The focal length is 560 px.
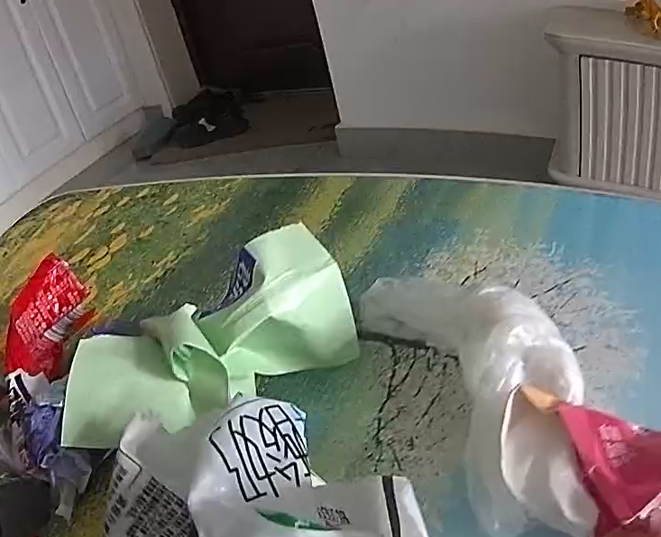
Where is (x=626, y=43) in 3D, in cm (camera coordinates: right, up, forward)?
(46.3, 38.2, 74.7)

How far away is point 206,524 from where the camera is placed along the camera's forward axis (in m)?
0.098

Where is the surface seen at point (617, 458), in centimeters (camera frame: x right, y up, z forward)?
(6.7, -4.0, 11.1)

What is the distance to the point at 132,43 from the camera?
6.864 feet

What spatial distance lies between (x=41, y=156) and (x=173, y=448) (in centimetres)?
209.1

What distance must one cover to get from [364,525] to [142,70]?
238.8 centimetres

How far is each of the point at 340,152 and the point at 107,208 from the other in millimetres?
1186

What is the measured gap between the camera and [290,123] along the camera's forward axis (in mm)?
1834

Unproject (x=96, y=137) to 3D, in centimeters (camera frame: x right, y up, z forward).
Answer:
(-92.8, 56.8, 208.2)

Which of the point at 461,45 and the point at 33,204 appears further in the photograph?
the point at 33,204

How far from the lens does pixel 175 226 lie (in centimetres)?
31.9

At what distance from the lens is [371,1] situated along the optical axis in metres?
1.217

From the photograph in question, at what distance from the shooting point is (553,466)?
4.61 inches

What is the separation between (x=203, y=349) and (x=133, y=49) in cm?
230.6

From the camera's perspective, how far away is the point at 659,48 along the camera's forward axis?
2.373 ft

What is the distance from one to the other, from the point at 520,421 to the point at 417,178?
0.195 meters

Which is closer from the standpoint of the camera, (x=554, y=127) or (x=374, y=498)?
(x=374, y=498)

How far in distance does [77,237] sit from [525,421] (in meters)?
0.320

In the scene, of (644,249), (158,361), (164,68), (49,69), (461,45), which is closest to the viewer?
(158,361)

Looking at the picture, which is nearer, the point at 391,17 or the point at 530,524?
the point at 530,524

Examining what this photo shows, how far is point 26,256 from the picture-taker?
0.354 metres

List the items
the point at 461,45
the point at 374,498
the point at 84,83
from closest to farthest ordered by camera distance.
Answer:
the point at 374,498, the point at 461,45, the point at 84,83

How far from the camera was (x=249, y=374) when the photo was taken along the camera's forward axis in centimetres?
17.3
